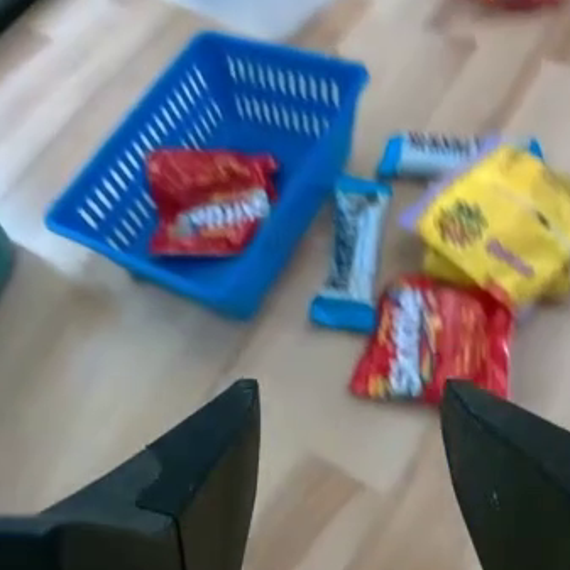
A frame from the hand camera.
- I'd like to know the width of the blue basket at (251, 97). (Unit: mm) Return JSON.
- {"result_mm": 115}
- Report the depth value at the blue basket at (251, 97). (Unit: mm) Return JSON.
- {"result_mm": 338}
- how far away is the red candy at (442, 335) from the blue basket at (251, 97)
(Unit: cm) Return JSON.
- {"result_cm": 19.2}
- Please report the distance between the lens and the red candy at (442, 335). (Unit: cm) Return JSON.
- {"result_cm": 25.4}
